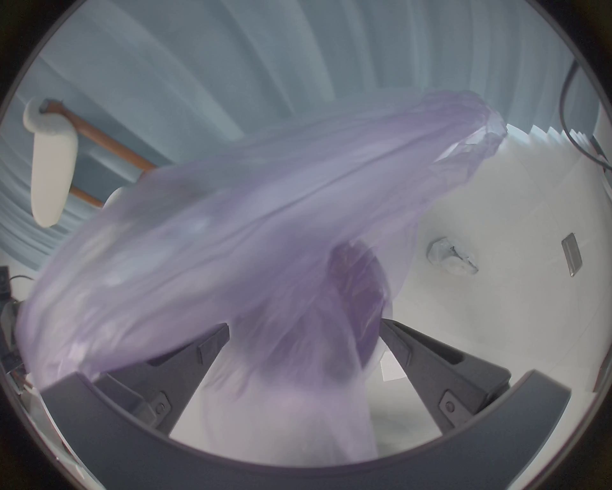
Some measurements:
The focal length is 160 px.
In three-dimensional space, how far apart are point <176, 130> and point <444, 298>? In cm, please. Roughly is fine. 76
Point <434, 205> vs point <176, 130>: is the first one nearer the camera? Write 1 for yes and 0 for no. 0
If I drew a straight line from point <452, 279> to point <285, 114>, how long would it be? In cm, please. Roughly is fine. 57
